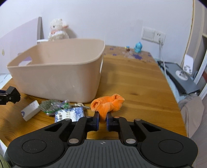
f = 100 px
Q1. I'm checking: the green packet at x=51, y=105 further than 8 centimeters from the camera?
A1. yes

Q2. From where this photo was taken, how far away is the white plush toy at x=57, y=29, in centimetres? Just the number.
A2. 49.0

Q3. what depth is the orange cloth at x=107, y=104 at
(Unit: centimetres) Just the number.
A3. 13.1

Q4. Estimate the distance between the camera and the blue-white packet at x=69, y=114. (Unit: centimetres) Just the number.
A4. 19.1

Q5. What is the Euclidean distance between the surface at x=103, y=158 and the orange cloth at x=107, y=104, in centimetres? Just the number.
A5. 9.0

